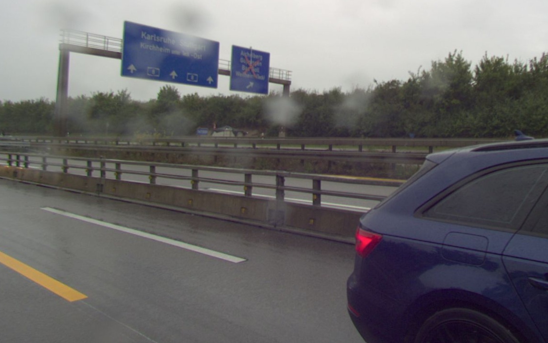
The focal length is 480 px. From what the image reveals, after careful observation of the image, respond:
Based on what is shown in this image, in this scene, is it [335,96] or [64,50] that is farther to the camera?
[335,96]

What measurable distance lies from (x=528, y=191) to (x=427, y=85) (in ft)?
144

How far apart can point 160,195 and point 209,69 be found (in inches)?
1415

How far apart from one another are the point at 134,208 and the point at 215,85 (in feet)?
116

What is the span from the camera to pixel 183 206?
903cm

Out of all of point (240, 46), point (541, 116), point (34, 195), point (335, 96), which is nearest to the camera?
point (34, 195)

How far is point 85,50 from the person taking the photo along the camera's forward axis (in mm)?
36765

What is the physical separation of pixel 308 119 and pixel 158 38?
17371 mm

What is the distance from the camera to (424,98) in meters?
43.6

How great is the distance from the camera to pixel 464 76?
129 ft

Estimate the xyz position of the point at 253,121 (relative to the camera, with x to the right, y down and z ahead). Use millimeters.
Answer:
(-2430, -5921, 59209)

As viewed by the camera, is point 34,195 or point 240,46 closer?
point 34,195

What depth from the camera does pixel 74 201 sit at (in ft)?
40.3

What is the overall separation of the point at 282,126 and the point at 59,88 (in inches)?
907

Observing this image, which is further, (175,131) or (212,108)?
(175,131)

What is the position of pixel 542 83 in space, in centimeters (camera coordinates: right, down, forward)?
(2148, -675, 3580)

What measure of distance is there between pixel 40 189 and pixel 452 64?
118ft

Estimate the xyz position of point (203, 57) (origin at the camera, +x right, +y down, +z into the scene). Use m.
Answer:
(-6.33, -9.98, 43.40)

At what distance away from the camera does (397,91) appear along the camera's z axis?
46.8m

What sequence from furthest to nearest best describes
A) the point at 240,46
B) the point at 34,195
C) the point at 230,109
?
the point at 230,109, the point at 240,46, the point at 34,195

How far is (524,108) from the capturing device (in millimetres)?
35227

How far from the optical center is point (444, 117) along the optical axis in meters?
39.9

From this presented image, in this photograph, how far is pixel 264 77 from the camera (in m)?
48.6
